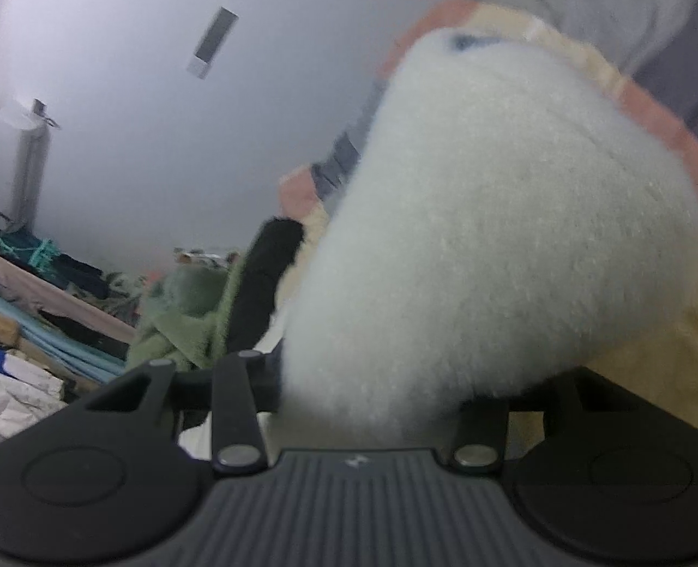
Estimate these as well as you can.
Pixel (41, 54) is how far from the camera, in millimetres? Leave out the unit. 1458
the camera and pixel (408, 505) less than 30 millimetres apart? no
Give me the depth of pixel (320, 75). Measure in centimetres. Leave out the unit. 170.9
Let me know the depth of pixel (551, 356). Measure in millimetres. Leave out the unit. 73
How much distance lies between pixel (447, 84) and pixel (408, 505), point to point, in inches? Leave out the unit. 3.0
